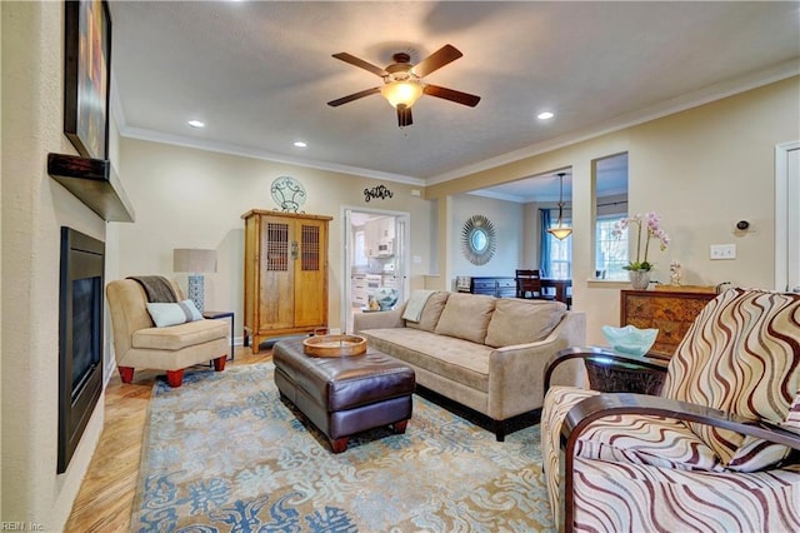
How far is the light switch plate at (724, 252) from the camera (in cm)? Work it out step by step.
Edges: (710, 252), (736, 251)
True size ≈ 22.8 cm
Size in the image = sqrt((736 - 710)^2 + (252 - 251)^2) = 26 px
Focal length ≈ 360 px
Distance from the camera = focal length * true size / size in the image = 360 * 22.8 / 26 = 315.7 cm
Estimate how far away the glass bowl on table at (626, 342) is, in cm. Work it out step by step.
Edges: (601, 328), (657, 336)
True size ≈ 29.8 cm
Size in the image = sqrt((657 - 601)^2 + (336 - 328)^2) = 57 px
Distance from the camera = focal length * true size / size in the image = 360 * 29.8 / 57 = 188.2 cm
